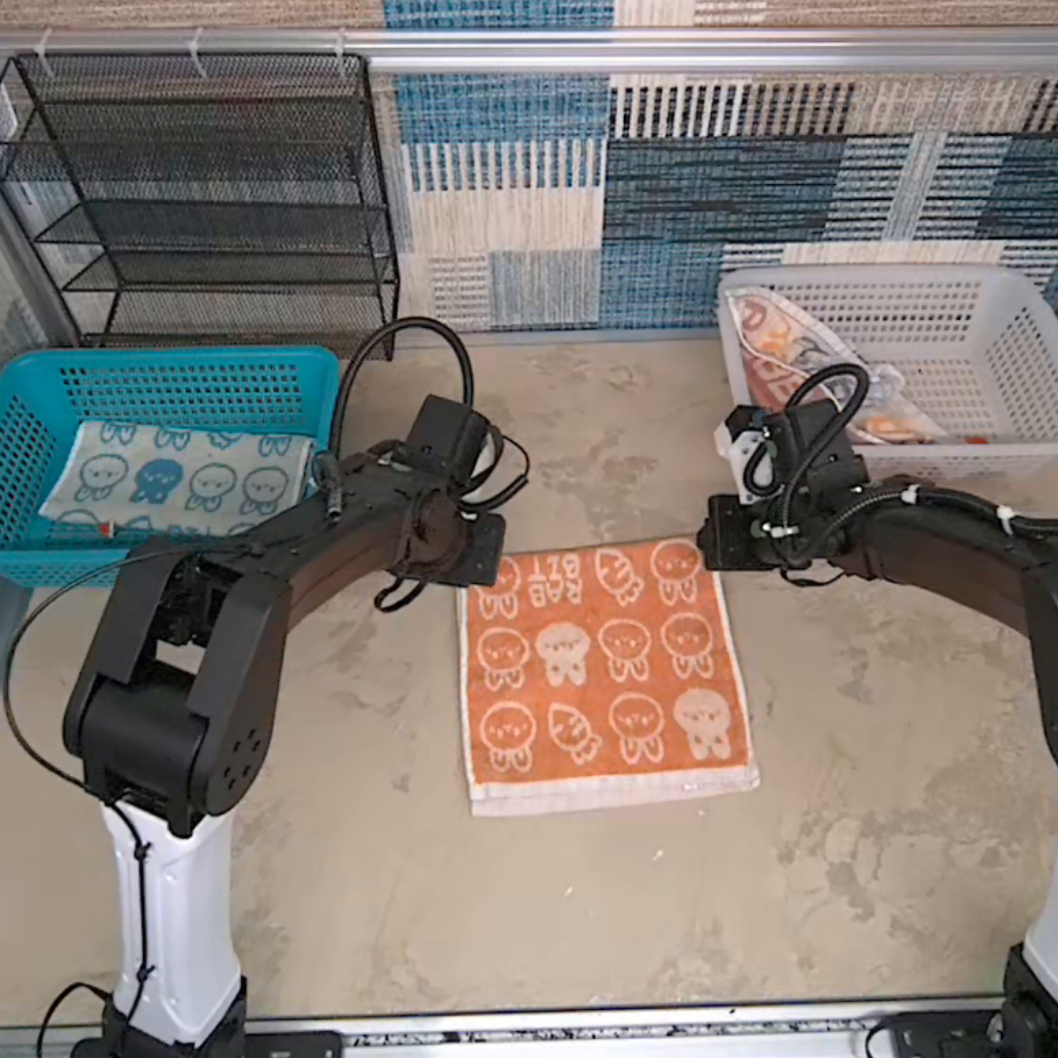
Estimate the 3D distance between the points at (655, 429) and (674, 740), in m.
0.355
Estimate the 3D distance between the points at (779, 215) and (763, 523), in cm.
43.3
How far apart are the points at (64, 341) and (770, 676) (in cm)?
87.8
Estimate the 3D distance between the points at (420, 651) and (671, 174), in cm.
56.1
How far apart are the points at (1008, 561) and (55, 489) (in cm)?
90.6
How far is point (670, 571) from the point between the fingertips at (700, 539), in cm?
4.2
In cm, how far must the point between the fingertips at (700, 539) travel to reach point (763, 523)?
13.7
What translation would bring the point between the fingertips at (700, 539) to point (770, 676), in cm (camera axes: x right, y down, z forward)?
5.5, 11.9, -5.5
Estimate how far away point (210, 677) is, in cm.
52.8
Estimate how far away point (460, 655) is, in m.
0.953
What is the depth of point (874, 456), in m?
1.023
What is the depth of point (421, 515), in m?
0.745
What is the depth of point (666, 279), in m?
1.215
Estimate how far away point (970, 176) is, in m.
1.113
